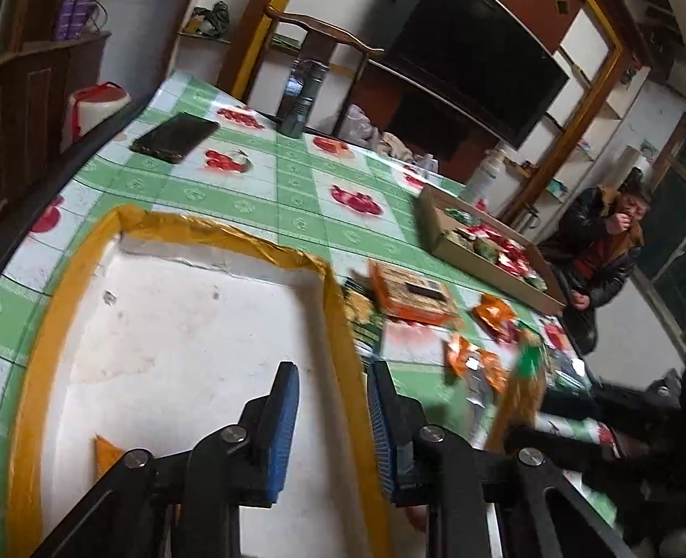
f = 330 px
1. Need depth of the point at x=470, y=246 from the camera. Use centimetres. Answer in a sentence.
In this image, the depth of the point at x=470, y=246 is roughly 53.3 cm.
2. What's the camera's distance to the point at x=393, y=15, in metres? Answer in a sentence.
The z-distance from the camera to the point at x=393, y=15 is 1.148 m.
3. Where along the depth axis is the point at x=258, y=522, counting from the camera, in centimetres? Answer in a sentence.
From the viewpoint of this photo, the point at x=258, y=522 is 14.3 cm away.
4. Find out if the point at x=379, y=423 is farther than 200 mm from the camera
no
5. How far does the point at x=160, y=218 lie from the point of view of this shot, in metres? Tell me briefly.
The point at x=160, y=218 is at a depth of 0.218 m.
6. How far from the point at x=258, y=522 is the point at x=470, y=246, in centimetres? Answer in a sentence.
The actual distance between the point at x=470, y=246 and the point at x=258, y=522 is close to 50.8 cm.
